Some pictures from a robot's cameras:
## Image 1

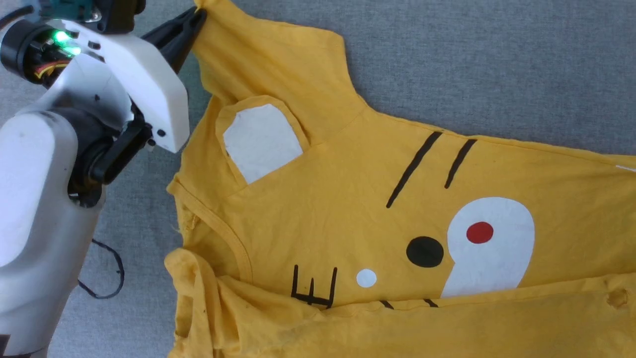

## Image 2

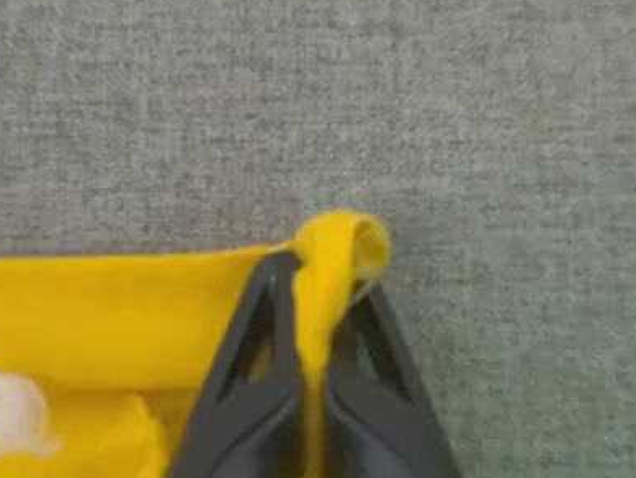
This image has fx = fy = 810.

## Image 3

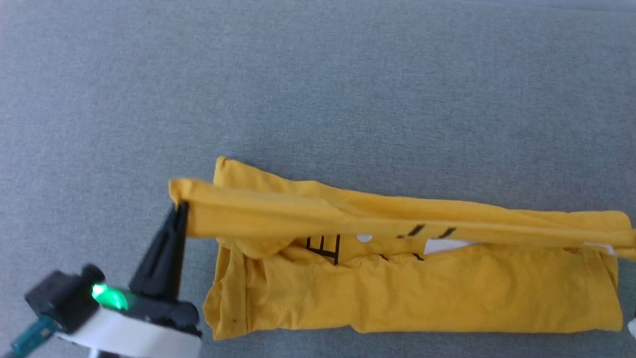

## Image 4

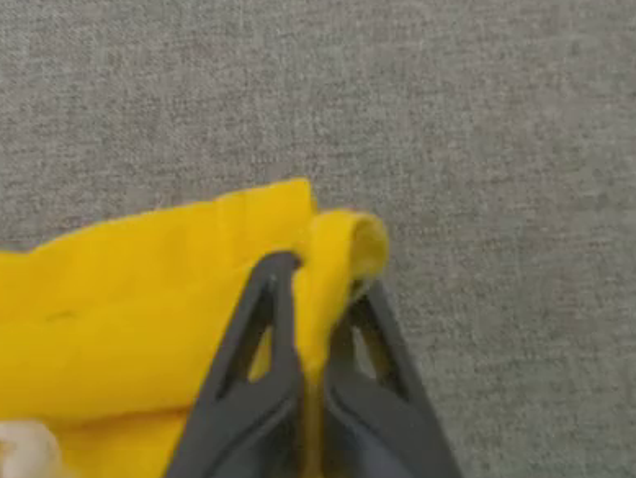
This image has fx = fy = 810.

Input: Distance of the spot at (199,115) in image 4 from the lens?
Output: Approximately 17.3 centimeters
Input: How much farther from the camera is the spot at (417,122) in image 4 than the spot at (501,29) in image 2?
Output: 5.9 centimeters
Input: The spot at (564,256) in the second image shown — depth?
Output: Approximately 10.4 centimeters
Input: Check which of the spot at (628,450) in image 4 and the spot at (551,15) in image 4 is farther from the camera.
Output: The spot at (551,15) in image 4
